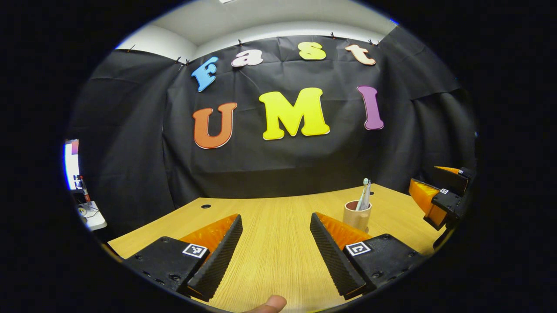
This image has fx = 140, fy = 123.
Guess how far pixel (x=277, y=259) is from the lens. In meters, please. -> about 0.235 meters
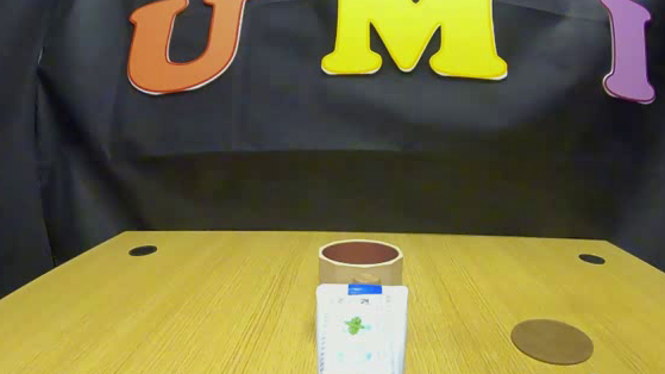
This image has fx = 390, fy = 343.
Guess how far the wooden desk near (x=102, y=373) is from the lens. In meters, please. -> about 0.258 meters
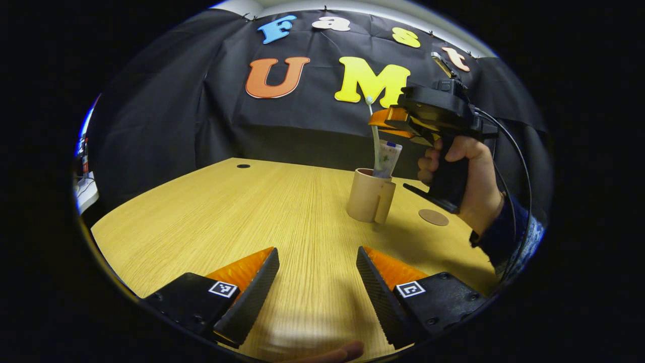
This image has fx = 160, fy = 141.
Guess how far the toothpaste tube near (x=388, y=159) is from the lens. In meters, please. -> about 0.278 meters
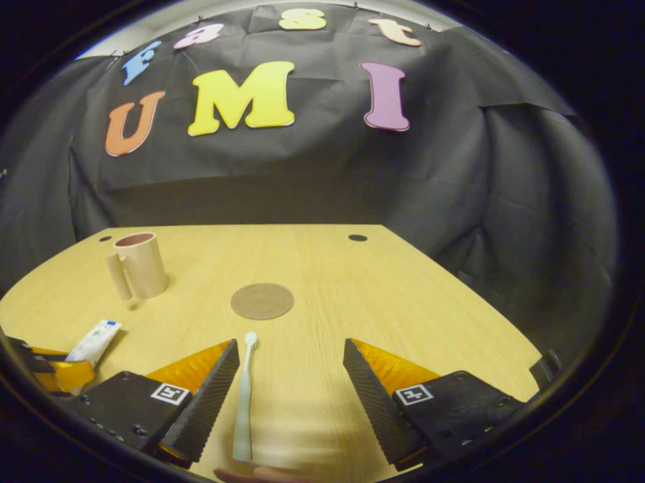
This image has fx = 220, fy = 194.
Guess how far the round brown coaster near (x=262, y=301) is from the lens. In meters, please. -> about 0.280 meters
